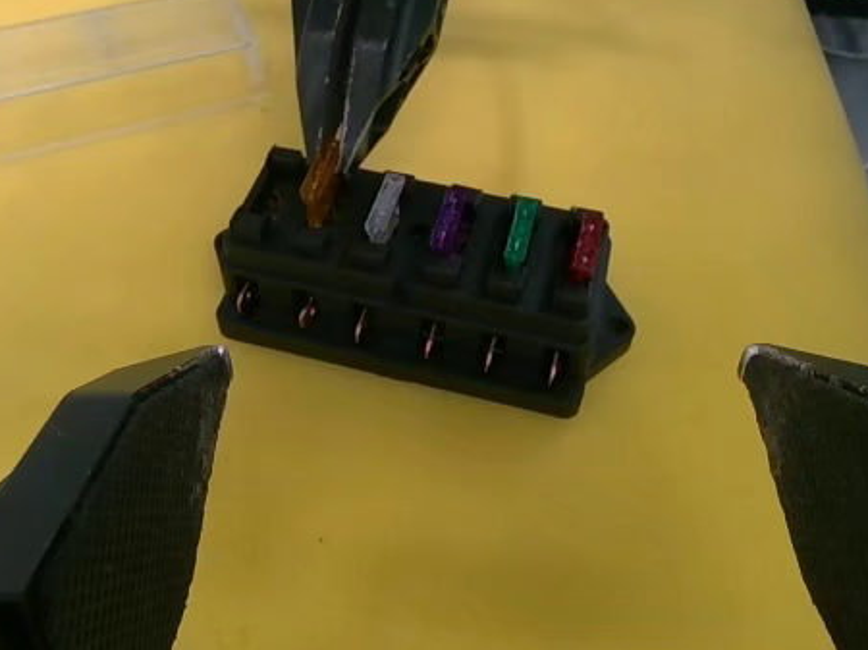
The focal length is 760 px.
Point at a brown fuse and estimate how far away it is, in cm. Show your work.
Location: (319, 188)
Edge pixels: (309, 226), (330, 140)
Size in the image = sqrt((330 - 309)**2 + (226 - 140)**2) = 89 px
Actual size ~ 2.0 cm
Depth = focal length * actual size / size in the image = 760 * 2.0 / 89 = 17.1 cm
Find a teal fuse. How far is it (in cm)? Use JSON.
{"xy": [523, 205], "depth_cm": 17.3}
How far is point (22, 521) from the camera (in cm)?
6.1
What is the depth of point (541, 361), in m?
0.171
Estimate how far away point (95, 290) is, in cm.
19.9
